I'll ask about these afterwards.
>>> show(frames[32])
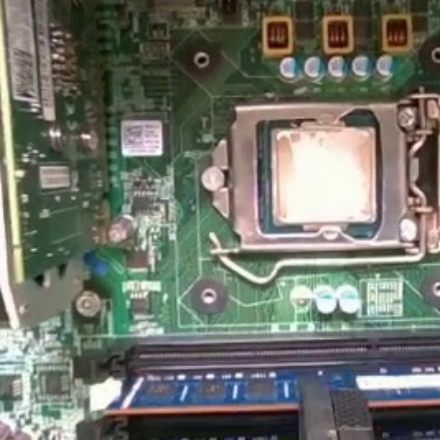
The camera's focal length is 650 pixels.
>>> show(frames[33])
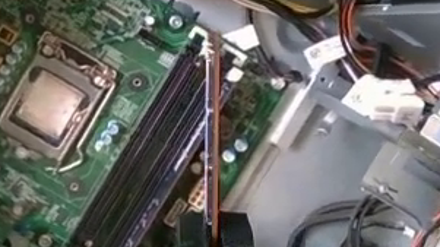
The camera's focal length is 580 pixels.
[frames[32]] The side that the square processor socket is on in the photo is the right.
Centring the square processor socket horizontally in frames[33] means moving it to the right.
